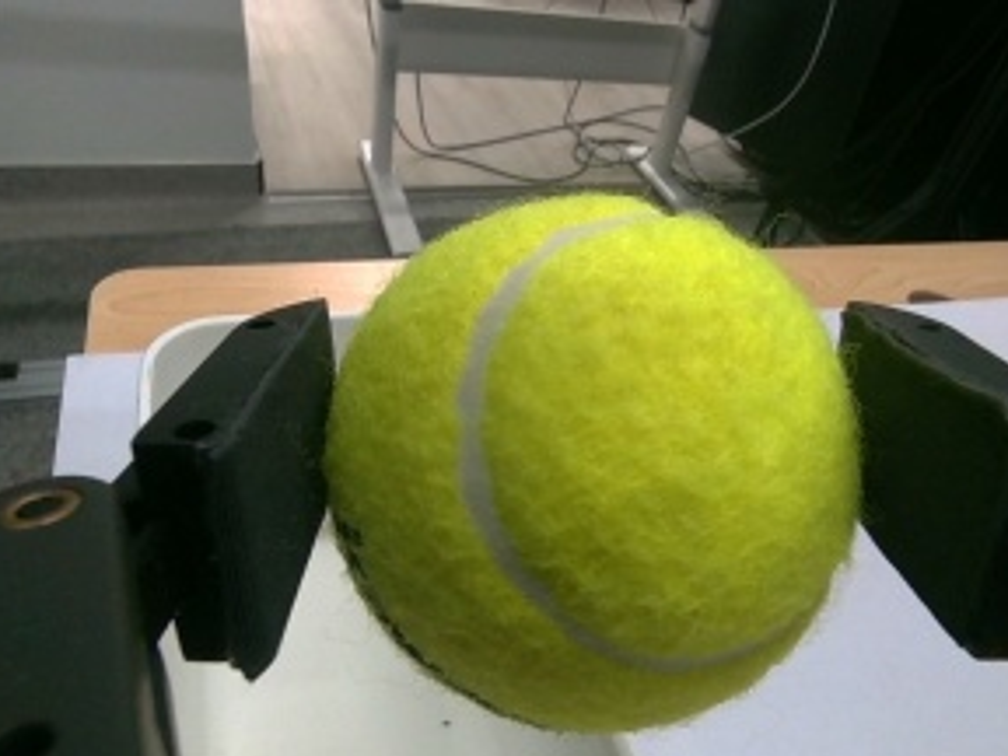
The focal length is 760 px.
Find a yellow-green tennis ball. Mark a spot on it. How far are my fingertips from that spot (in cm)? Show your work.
Where the fingertips would meet: pixel (568, 387), depth ≈ 10.8 cm
Yellow-green tennis ball: pixel (593, 470), depth ≈ 7.8 cm
Forward = object depth − fingertip depth = 7.8 − 10.8 = -3.0 cm
Right of the fingertips ≈ 0.1 cm
Down from the fingertips ≈ 1.0 cm
Distance = √(forward² + right² + down²) = √((-3.0)² + 0.1² + 1.0²) = 3.2 cm
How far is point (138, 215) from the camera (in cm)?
165.1
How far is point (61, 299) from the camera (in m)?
1.41
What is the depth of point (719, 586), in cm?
8.1
